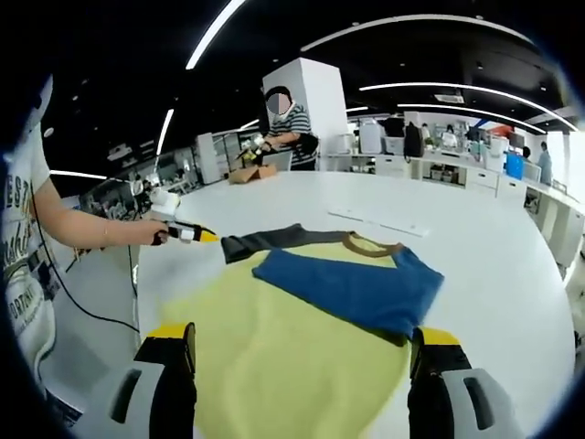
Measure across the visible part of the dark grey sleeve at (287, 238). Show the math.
Physical size ≈ 24.8 cm
Opposite edges: (224, 251), (325, 231)
Apparent size = sqrt((325 - 224)^2 + (251 - 231)^2) = 103 px
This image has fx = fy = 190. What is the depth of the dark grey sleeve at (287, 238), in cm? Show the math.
Distance = focal length * physical size / apparent size = 190 * 24.8 / 103 = 45.7 cm
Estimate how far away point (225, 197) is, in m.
1.044
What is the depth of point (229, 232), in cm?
55.0
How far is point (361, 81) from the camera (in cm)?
360.1
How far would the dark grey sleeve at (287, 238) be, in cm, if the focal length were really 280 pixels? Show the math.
Distance = focal length * physical size / apparent size = 280 * 24.8 / 103 = 67.4 cm
